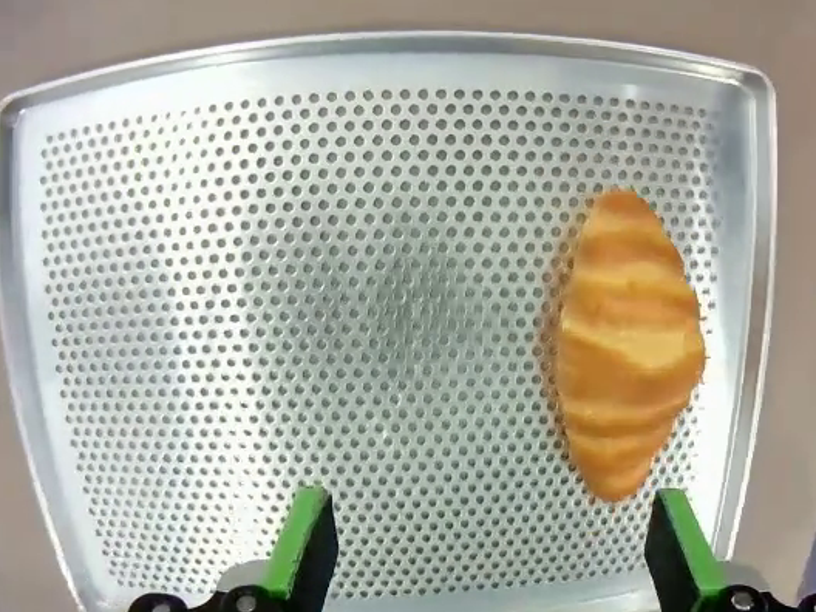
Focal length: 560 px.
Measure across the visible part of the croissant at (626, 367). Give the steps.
Actual span ≈ 14.2 cm
Edge pixels: (626, 190), (626, 498)
Apparent span = 498 − 190 = 308 px
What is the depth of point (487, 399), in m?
0.269
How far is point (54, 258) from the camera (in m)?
0.220
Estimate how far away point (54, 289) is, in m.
0.222
